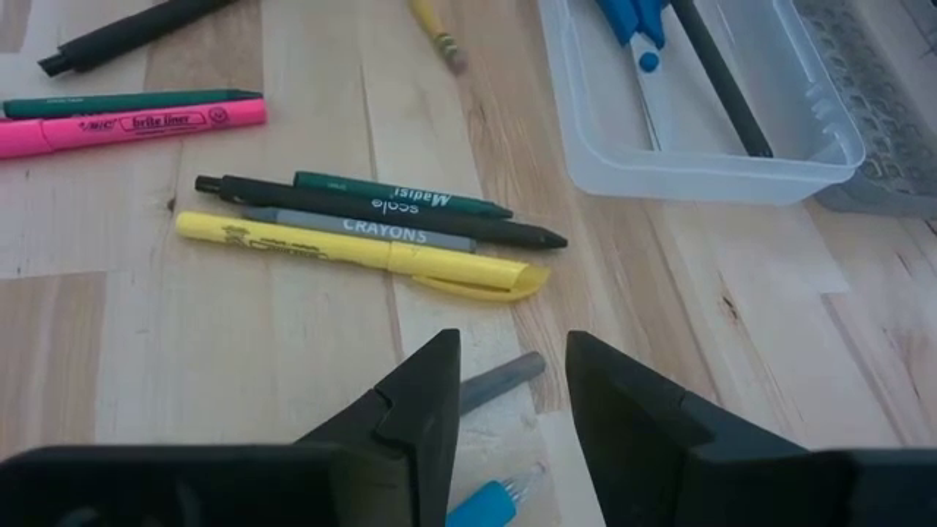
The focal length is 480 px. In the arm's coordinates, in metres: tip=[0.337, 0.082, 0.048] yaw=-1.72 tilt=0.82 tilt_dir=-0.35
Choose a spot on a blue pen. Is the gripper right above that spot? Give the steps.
Blue pen: pixel (491, 504)
Where the gripper would land: (461, 397)
Offset right in the picture: about 0.008 m
Offset up in the picture: about -0.034 m
Picture right, in the arm's axes = (cos(yaw), sin(yaw)) = (cos(-1.72), sin(-1.72)) = (-0.149, -0.989)
Picture up, in the arm's axes = (-sin(yaw), cos(yaw)) = (0.989, -0.149)
Move = offset right * picture right + offset up * picture up = 0.008 * (-0.149, -0.989) + (-0.034) * (0.989, -0.149) = (-0.035, -0.003) m
Goal = tip + move = (0.337, 0.082) + (-0.035, -0.003) = (0.302, 0.079) m
Distance to move = sqrt((-0.035)^2 + (-0.003)^2) = 0.035 m
Lined up (within 0.02 m)? 0.035 >= 0.02, so no
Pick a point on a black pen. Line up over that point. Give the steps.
Black pen: pixel (718, 88)
Where the gripper would land: (461, 397)
Offset right in the picture: about 0.133 m
Offset up in the picture: about 0.163 m
Picture right, in the arm's axes = (cos(yaw), sin(yaw)) = (cos(-1.72), sin(-1.72)) = (-0.149, -0.989)
Picture up, in the arm's axes = (-sin(yaw), cos(yaw)) = (0.989, -0.149)
Move = offset right * picture right + offset up * picture up = 0.133 * (-0.149, -0.989) + 0.163 * (0.989, -0.149) = (0.141, -0.156) m
Goal = tip + move = (0.337, 0.082) + (0.141, -0.156) = (0.478, -0.074) m
Distance to move = sqrt(0.141^2 + (-0.156)^2) = 0.210 m
Lined up to begin with (within 0.02 m)? 0.210 >= 0.02, so no
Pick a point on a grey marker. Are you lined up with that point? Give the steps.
Grey marker: pixel (498, 384)
Where the gripper would land: (461, 397)
Offset right in the picture: about 0.012 m
Offset up in the picture: about 0.005 m
Picture right, in the arm's axes = (cos(yaw), sin(yaw)) = (cos(-1.72), sin(-1.72)) = (-0.149, -0.989)
Picture up, in the arm's axes = (-sin(yaw), cos(yaw)) = (0.989, -0.149)
Move = offset right * picture right + offset up * picture up = 0.012 * (-0.149, -0.989) + 0.005 * (0.989, -0.149) = (0.003, -0.013) m
Goal = tip + move = (0.337, 0.082) + (0.003, -0.013) = (0.340, 0.069) m
Distance to move = sqrt(0.003^2 + (-0.013)^2) = 0.013 m
Lined up (within 0.02 m)? 0.013 < 0.02, so yes
